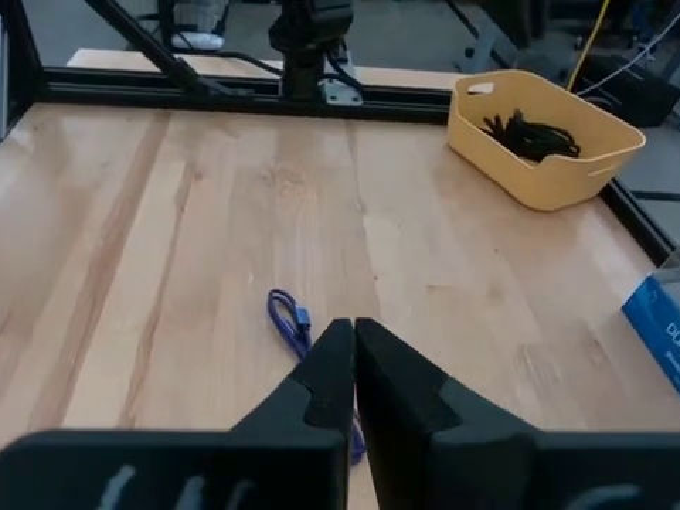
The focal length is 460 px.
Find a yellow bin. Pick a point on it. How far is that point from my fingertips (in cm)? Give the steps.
Where the fingertips would meet: at (351, 333), depth ≈ 10.9 cm
Yellow bin: at (551, 184), depth ≈ 47.6 cm
Forward = object depth - fingertip depth = 47.6 - 10.9 = 36.7 cm
Right of the fingertips ≈ 24.6 cm
Down from the fingertips ≈ -9.3 cm
Straight-line distance = √(forward² + right² + down²) = √(36.7² + 24.6² + (-9.3)²) = 45.2 cm
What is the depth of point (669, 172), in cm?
219.0
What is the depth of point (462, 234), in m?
0.469
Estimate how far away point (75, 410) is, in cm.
30.3
